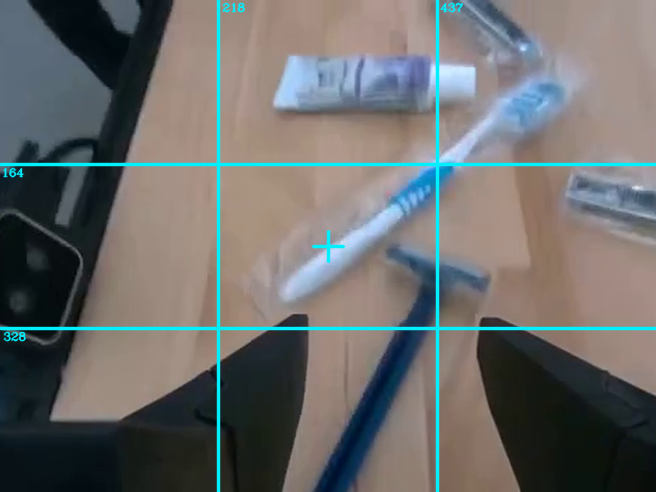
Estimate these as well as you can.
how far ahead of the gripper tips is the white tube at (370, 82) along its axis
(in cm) Roughly 13.8 cm
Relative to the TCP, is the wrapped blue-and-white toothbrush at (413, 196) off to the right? Yes
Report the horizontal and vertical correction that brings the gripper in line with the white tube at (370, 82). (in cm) Left by 0.6 cm; up by 5.7 cm
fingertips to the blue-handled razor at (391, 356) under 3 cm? No
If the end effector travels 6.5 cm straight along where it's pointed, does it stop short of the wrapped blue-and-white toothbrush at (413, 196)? Yes
